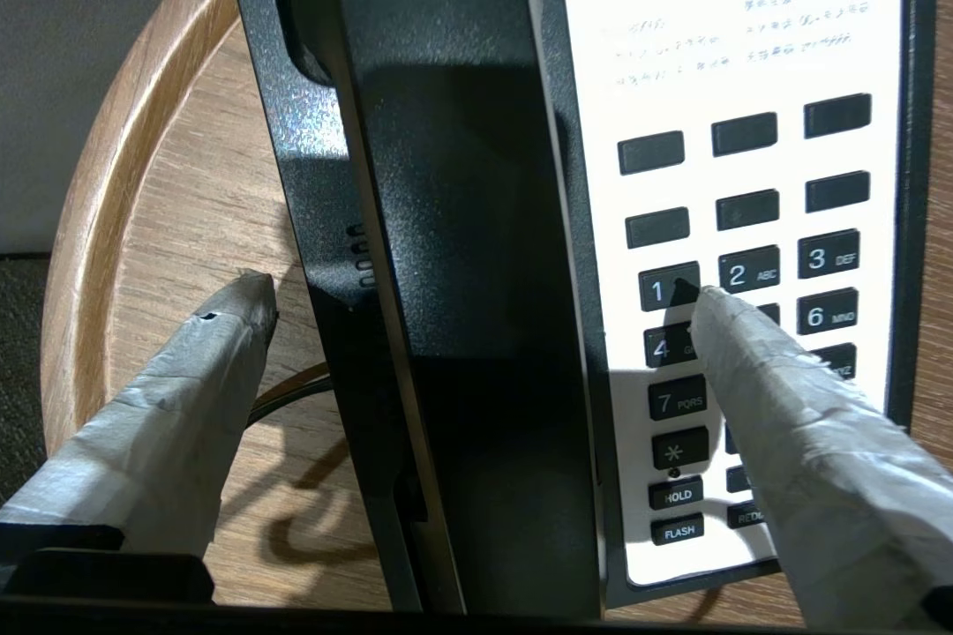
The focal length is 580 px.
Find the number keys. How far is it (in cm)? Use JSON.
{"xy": [746, 273], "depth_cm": 13.8}
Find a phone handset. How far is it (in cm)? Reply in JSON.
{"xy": [474, 265], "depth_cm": 10.3}
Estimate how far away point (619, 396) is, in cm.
14.6
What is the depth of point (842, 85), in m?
0.127
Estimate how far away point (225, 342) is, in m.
0.082
